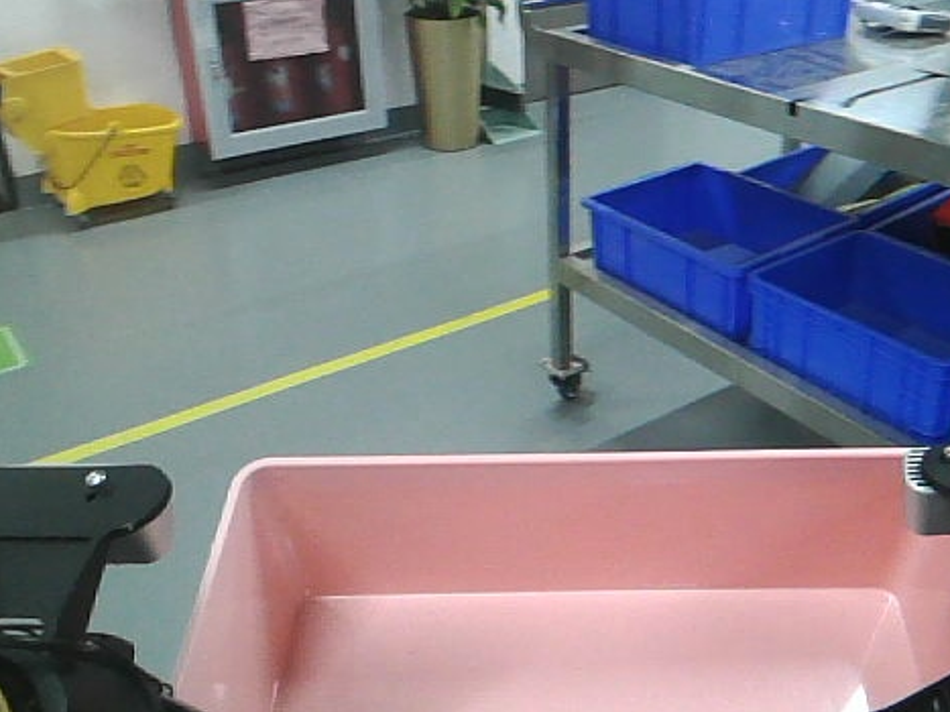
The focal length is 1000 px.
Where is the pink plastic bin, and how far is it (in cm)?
(505, 631), 48.7 cm
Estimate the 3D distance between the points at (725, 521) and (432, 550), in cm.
14.0
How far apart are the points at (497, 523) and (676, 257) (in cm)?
158.4
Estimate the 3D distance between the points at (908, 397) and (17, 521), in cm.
148.5
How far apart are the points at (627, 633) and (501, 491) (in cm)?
10.2
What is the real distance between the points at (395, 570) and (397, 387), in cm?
204.0
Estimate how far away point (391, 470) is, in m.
0.437
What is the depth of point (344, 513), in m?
0.456
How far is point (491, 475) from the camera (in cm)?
44.2
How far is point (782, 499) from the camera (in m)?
0.462
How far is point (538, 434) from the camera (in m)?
2.309
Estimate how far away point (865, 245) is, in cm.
187.9
